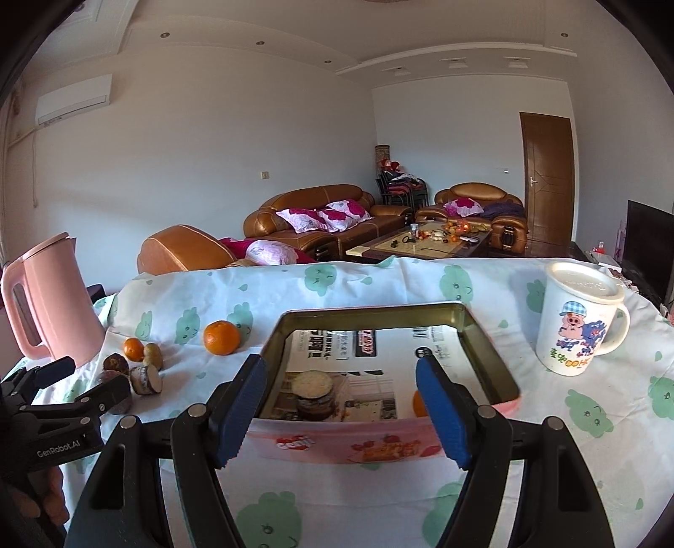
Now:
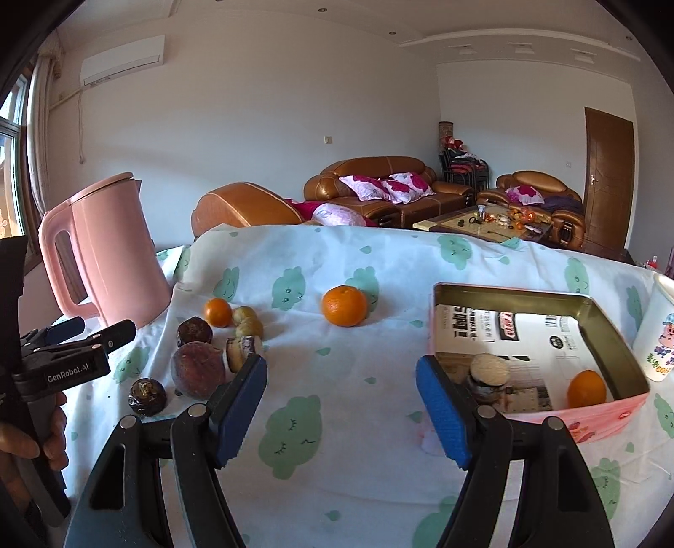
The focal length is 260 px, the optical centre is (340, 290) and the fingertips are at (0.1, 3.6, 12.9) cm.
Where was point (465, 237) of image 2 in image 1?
[335, 264]
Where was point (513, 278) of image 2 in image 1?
[376, 296]
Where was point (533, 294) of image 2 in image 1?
[389, 309]
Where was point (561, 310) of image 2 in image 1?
[431, 320]
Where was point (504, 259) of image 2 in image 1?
[367, 280]
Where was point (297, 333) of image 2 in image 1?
[187, 362]
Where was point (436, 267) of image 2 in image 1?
[300, 296]
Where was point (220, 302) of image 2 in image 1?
[134, 340]
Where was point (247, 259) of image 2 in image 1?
[158, 303]
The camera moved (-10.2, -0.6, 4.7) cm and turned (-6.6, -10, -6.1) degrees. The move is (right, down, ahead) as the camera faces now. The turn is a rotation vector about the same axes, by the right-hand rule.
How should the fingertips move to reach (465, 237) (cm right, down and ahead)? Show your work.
In image 1: (335, 264)
Lens distortion: too large to triangulate
Depth by eye ~ 31.2 cm
Right of the camera ~ 16.8 cm
Down from the camera ~ -7.1 cm
Offset = (right, down, depth) - fingertips = (16.8, -7.1, 31.2) - (0.1, 3.6, 12.9) = (16.7, -10.7, 18.3) cm
If I closed now, would that point be between the fingertips? no
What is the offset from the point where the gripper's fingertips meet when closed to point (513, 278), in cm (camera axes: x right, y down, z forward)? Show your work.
In image 1: (376, 296)
Lens distortion: too large to triangulate
Depth by eye ~ 25.1 cm
Right of the camera ~ 20.0 cm
Down from the camera ~ -1.4 cm
Offset = (right, down, depth) - fingertips = (20.0, -1.4, 25.1) - (0.1, 3.6, 12.9) = (19.9, -5.0, 12.2) cm
If I closed now, would that point be between the fingertips? no
